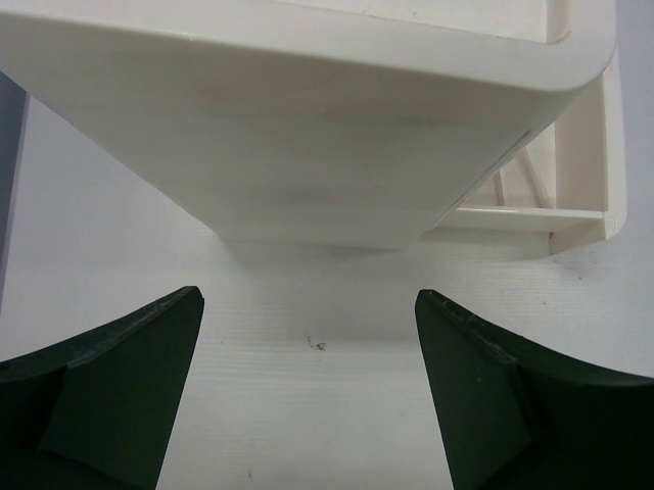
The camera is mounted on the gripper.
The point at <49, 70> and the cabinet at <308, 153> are 3 inches apart.
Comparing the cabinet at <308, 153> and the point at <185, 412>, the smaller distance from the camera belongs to the cabinet at <308, 153>.
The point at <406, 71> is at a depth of 4 inches.
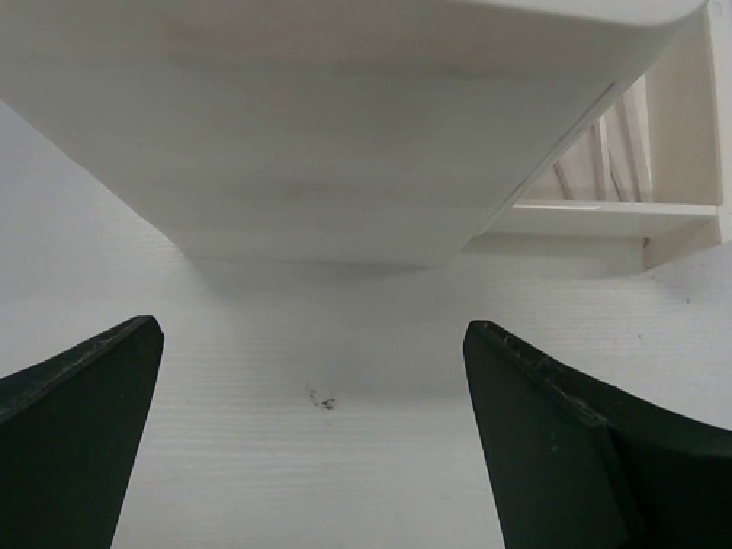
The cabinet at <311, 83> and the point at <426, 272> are 9 inches apart.
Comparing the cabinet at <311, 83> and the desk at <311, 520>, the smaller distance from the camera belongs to the cabinet.
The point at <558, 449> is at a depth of 4 inches.
